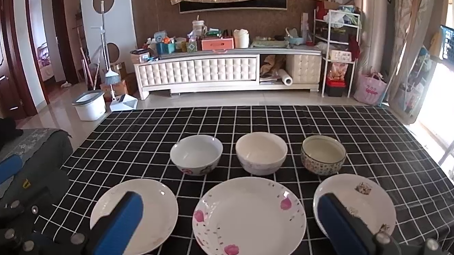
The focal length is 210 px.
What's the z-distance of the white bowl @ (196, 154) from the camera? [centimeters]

48.5

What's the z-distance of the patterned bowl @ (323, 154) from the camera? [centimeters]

44.1

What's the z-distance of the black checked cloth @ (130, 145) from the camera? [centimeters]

56.6

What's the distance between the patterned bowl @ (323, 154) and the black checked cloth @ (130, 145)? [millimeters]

523

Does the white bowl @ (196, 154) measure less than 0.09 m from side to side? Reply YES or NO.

NO

